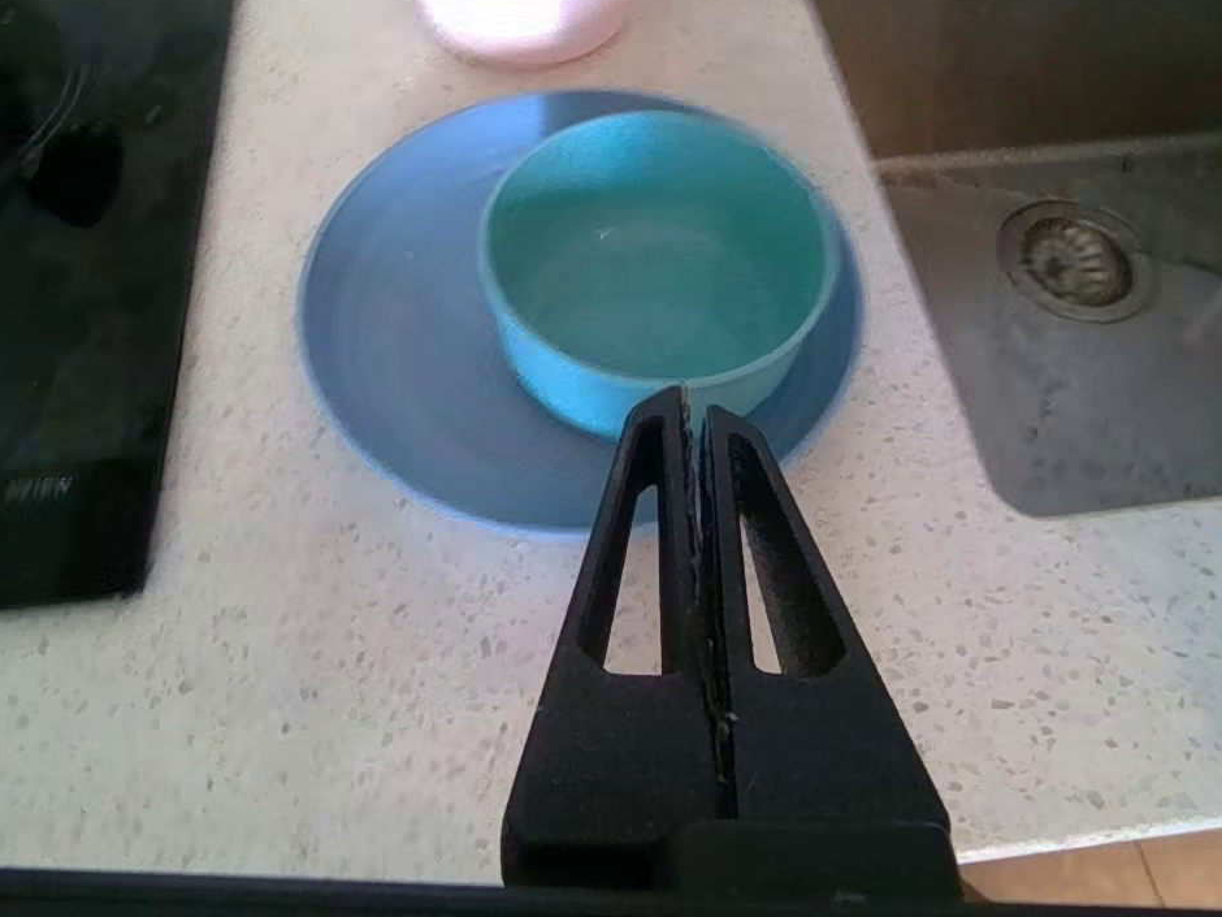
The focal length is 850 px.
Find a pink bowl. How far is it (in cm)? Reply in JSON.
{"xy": [511, 21], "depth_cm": 36.6}
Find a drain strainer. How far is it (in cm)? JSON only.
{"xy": [1065, 242], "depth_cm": 64.5}
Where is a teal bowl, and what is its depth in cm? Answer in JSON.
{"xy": [661, 249], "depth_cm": 32.8}
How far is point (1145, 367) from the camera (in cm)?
58.1
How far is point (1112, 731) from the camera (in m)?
0.257
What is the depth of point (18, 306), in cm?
33.6
